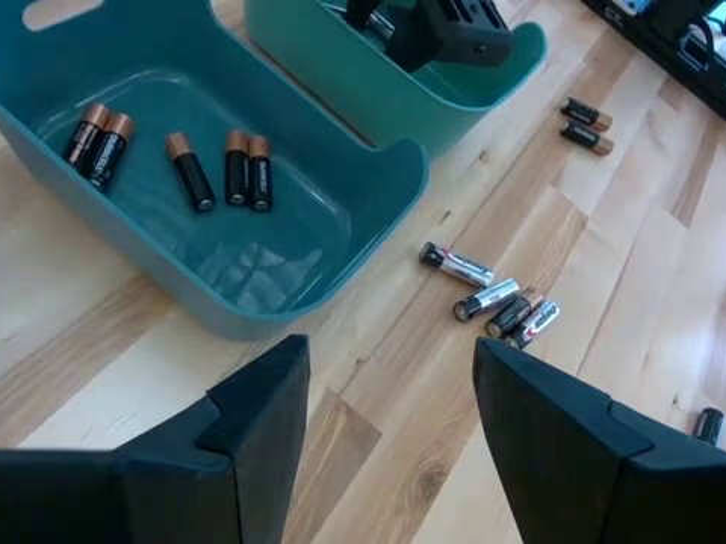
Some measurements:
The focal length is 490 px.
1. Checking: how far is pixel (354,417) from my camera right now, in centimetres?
The distance from the camera to pixel (354,417) is 27 centimetres.
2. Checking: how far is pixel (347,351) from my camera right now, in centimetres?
The distance from the camera to pixel (347,351) is 28 centimetres.
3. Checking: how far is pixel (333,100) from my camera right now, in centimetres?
The distance from the camera to pixel (333,100) is 34 centimetres.
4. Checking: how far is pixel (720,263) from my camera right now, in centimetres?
The distance from the camera to pixel (720,263) is 45 centimetres.
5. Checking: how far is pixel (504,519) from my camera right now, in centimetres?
The distance from the camera to pixel (504,519) is 27 centimetres.
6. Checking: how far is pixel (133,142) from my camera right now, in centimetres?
The distance from the camera to pixel (133,142) is 29 centimetres.
